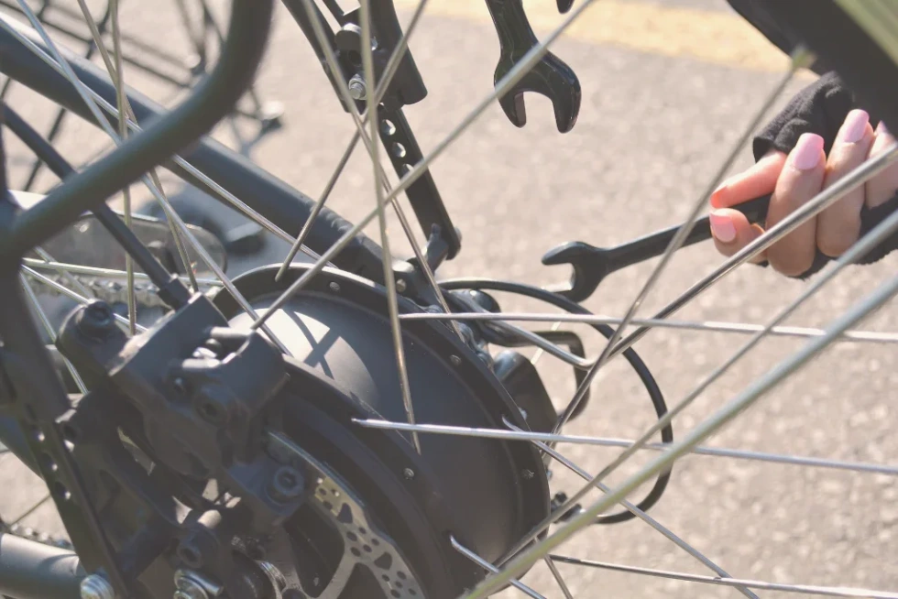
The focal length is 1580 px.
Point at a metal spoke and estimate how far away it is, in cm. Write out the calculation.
Position in the image: (682, 236)
Endpoints: (553, 431), (803, 49)
Size in the image = sqrt((803 - 553)^2 + (431 - 49)^2) = 457 px
True size ≈ 16.6 cm
Depth = focal length * true size / size in the image = 1580 * 16.6 / 457 = 57.4 cm
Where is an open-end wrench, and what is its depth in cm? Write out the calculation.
Position in the image: (630, 252)
Endpoints: (550, 288), (768, 204)
Size in the image = sqrt((768 - 550)^2 + (288 - 204)^2) = 234 px
True size ≈ 10.6 cm
Depth = focal length * true size / size in the image = 1580 * 10.6 / 234 = 71.6 cm
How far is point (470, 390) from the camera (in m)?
0.644
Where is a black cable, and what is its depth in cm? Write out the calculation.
Position in the image: (627, 355)
Endpoints: (489, 278), (669, 480)
Size in the image = sqrt((669 - 489)^2 + (480 - 278)^2) = 271 px
True size ≈ 12.3 cm
Depth = focal length * true size / size in the image = 1580 * 12.3 / 271 = 71.7 cm
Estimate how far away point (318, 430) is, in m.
0.606
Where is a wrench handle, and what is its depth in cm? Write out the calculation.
Position in the image: (668, 234)
Endpoints: (609, 260), (769, 203)
Size in the image = sqrt((769 - 609)^2 + (260 - 203)^2) = 170 px
True size ≈ 7.6 cm
Depth = focal length * true size / size in the image = 1580 * 7.6 / 170 = 70.6 cm
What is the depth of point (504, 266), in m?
1.146
